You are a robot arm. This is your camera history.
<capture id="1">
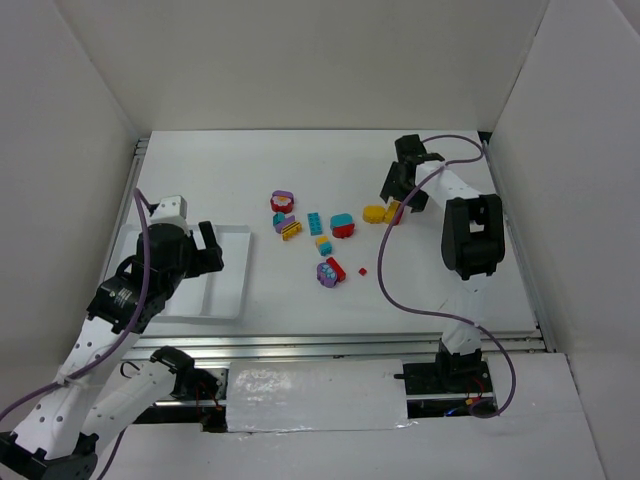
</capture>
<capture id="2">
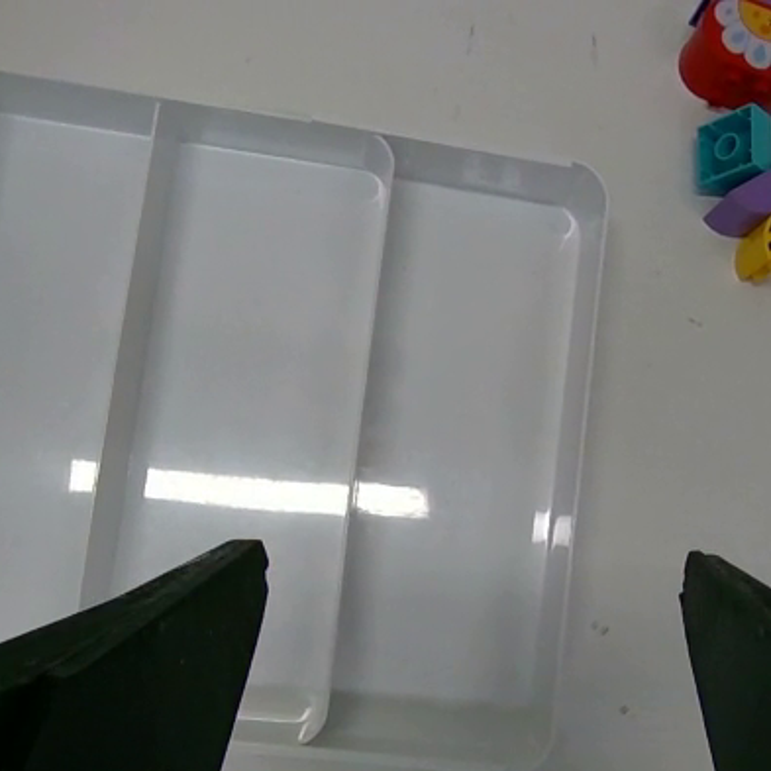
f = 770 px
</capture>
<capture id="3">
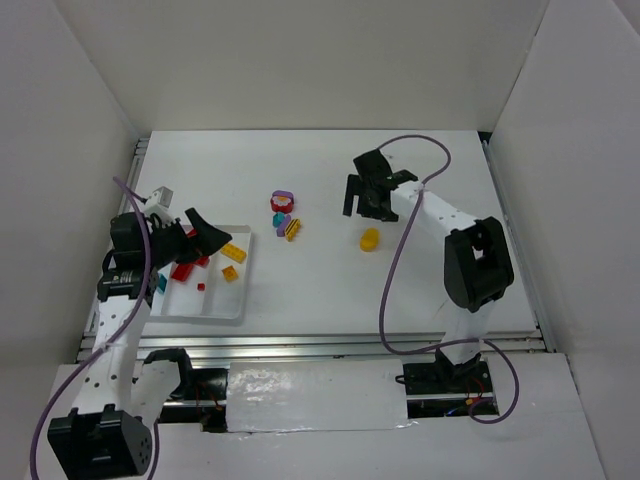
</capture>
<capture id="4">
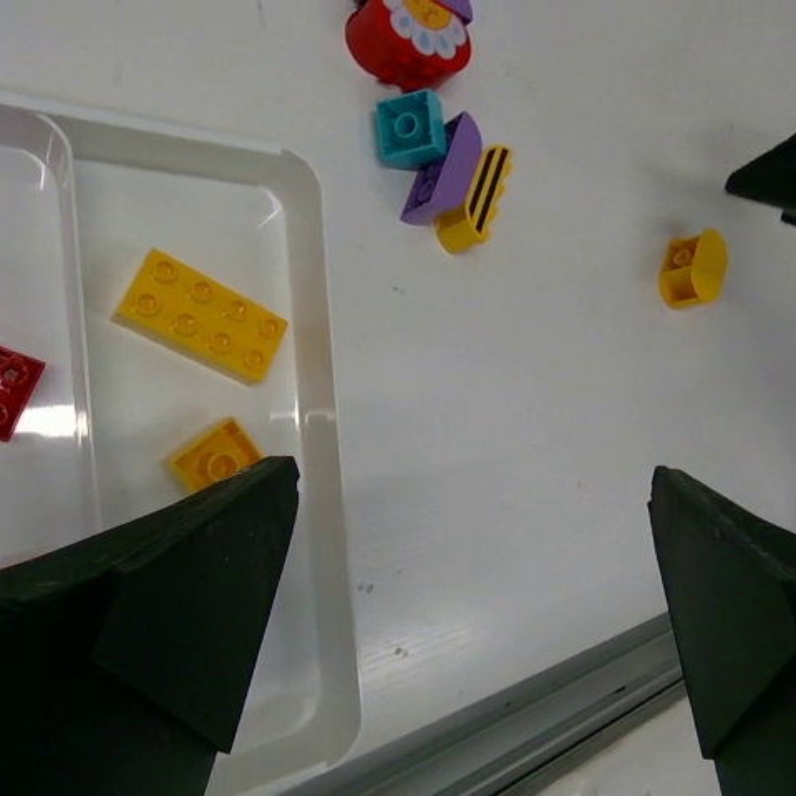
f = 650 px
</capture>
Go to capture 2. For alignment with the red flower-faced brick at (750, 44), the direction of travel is right.
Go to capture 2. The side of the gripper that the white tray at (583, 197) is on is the right.
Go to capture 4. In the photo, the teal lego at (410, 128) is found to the left of the gripper.
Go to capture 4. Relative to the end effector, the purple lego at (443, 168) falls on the left.
